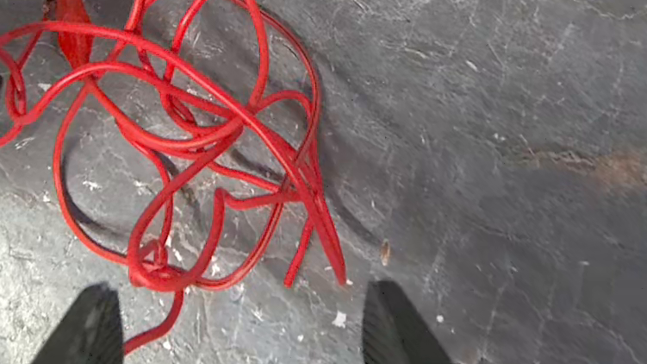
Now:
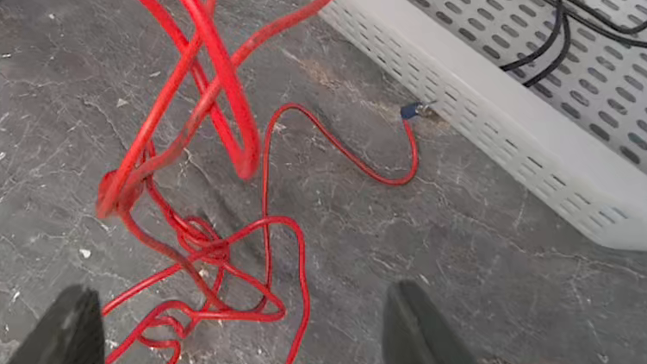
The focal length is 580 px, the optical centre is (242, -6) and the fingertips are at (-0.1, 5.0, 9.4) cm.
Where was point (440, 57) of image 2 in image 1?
out of view
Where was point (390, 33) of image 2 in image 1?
out of view
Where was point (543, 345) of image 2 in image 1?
[630, 128]
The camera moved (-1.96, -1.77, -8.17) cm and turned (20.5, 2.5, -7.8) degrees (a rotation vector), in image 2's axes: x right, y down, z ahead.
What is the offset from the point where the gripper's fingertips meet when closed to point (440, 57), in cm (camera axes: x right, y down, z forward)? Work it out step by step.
In image 1: out of view, so can't triangulate
Depth by eye ≈ 21.4 cm
Right of the camera = (x - centre x) · depth / focal length = (440 - 242) · 21.4 / 580 = 7.3 cm
Down from the camera = (y - centre y) · depth / focal length = (57 - (-6)) · 21.4 / 580 = 2.3 cm
From the fingertips = (right, down, depth) - fingertips = (7.3, 2.3, 21.4) - (-0.1, 5.0, 9.4) = (7.4, -2.7, 12.0) cm
Between the fingers? no
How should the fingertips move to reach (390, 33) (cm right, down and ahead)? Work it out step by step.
In image 1: out of view, so can't triangulate
Depth by eye ≈ 22.3 cm
Right of the camera = (x - centre x) · depth / focal length = (390 - 242) · 22.3 / 580 = 5.7 cm
Down from the camera = (y - centre y) · depth / focal length = (33 - (-6)) · 22.3 / 580 = 1.5 cm
From the fingertips = (right, down, depth) - fingertips = (5.7, 1.5, 22.3) - (-0.1, 5.0, 9.4) = (5.8, -3.5, 12.9) cm
Between the fingers? no
